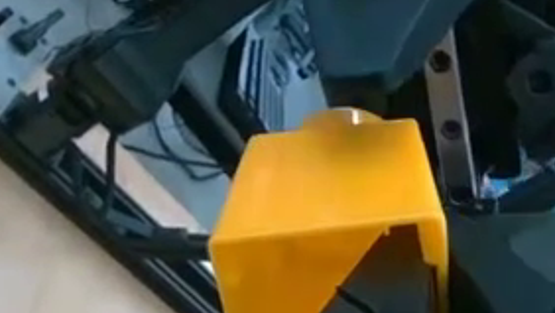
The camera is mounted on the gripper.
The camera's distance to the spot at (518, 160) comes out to 19 centimetres.
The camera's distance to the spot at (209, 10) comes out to 57 centimetres.
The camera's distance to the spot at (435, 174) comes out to 19 centimetres.
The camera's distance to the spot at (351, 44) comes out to 12 centimetres.
